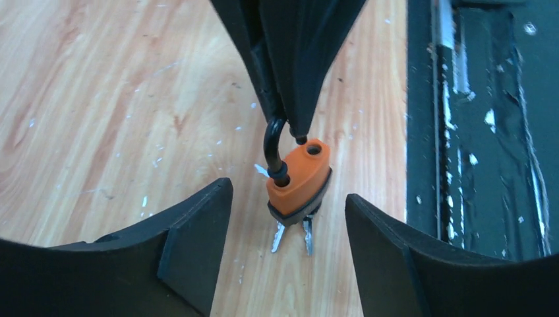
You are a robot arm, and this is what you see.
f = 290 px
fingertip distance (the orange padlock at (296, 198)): 0.9 centimetres.
